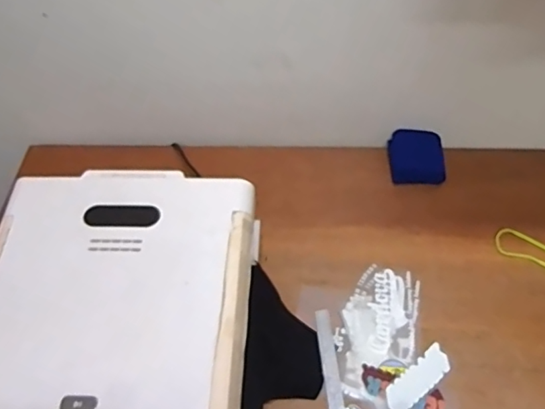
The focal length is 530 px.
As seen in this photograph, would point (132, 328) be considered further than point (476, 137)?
No

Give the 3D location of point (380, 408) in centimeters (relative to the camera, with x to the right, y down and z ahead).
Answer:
(17.4, 32.6, 81.2)

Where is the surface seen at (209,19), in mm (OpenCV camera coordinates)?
(-110, -322, 970)

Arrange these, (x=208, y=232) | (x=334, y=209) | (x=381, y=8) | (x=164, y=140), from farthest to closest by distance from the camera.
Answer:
1. (x=164, y=140)
2. (x=334, y=209)
3. (x=381, y=8)
4. (x=208, y=232)

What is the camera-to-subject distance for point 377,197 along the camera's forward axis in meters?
1.097

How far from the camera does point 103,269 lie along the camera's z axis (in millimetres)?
791

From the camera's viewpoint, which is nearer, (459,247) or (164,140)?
(459,247)

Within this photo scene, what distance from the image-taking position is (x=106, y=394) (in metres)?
0.681

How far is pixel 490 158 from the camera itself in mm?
1123

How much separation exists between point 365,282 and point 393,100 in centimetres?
39.2

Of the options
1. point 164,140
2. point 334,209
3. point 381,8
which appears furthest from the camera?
point 164,140

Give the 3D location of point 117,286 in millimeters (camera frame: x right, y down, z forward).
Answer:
(-228, 122, 770)

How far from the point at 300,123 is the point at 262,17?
9.44 inches

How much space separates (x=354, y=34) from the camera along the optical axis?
1.012m

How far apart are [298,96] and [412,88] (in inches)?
9.09

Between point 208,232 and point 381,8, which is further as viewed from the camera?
point 381,8

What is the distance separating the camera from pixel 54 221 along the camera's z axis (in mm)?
835

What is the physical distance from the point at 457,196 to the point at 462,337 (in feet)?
1.017

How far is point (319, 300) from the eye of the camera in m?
0.938

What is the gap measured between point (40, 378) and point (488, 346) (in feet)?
2.312

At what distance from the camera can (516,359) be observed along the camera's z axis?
2.814 ft

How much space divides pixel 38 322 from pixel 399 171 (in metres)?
0.738

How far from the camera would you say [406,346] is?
87.8 centimetres
